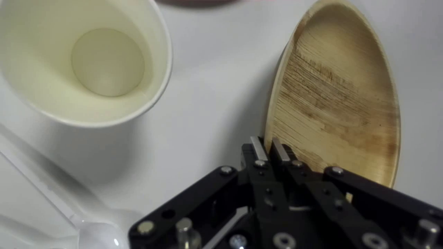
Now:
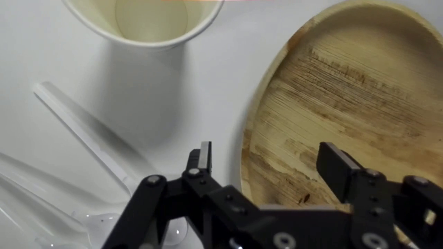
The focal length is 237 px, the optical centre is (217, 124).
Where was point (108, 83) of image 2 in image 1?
[60, 123]
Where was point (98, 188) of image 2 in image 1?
[44, 224]
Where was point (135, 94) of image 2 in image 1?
[88, 134]
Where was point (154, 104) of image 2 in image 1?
[107, 144]
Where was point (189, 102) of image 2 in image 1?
[142, 143]
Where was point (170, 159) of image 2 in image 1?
[120, 195]
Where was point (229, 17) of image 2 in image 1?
[185, 66]
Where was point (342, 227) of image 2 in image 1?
on the gripper
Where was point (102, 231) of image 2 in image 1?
out of view
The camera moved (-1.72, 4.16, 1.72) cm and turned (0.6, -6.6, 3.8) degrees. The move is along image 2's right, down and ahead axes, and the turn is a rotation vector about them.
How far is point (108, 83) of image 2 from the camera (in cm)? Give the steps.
Match in image 1: (60, 123)
Lens distortion: small
Without the rotation = (60, 123) rotated by (-0.6, 6.6, -3.8) degrees = (97, 134)
Shift in y = 134 - 83 = 51 px
Pixels from centre = 134 - 124 = 10 px
Depth = (focal length * move down - pixels from centre * move ahead) / shift = (237 * 4.16 - 10 * 1.72) / 51 = (985.92 - 17.2) / 51 = 968.72 / 51 = 19.0 cm
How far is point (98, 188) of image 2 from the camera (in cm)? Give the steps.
Match in image 1: (44, 224)
Lens distortion: small
Without the rotation = (44, 224) rotated by (-0.6, 6.6, -3.8) degrees = (88, 229)
Shift in y = 229 - 188 = 41 px
Pixels from centre = 229 - 124 = 105 px
Depth = (focal length * move down - pixels from centre * move ahead) / shift = (237 * 4.16 - 105 * 1.72) / 41 = (985.92 - 180.6) / 41 = 805.32 / 41 = 19.6 cm
